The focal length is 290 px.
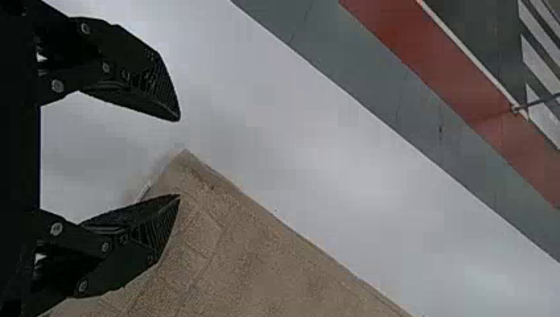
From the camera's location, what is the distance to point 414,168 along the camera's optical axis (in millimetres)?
417

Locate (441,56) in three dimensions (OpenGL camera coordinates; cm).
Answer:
(139.8, 87.7, -245.5)

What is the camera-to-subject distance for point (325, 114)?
1.173ft

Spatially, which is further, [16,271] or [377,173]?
[377,173]

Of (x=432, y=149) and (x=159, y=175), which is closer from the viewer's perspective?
(x=159, y=175)

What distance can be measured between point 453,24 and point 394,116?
63.86 inches

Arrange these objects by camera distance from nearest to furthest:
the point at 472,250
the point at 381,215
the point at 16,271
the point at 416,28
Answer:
the point at 16,271 < the point at 381,215 < the point at 472,250 < the point at 416,28

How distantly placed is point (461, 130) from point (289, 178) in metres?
2.49

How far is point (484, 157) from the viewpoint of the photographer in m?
2.38

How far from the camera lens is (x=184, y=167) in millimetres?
253

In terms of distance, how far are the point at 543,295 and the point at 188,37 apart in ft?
2.30

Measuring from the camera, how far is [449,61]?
250.5 centimetres

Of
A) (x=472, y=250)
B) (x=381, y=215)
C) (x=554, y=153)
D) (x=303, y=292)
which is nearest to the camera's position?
(x=303, y=292)

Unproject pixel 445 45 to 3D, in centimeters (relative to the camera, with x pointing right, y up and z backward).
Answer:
(148.7, 100.6, -254.8)

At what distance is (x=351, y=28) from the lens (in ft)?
6.25

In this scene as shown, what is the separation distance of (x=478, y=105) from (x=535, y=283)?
8.443 ft

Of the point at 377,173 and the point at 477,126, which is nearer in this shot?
the point at 377,173

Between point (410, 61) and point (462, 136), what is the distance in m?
0.75

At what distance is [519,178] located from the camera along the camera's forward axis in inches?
102.87

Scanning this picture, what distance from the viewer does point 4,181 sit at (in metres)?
0.09

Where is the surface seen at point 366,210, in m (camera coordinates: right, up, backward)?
(0.105, -0.065, -0.347)

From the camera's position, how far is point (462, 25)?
284.5 cm

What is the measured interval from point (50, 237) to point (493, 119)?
329.3 centimetres
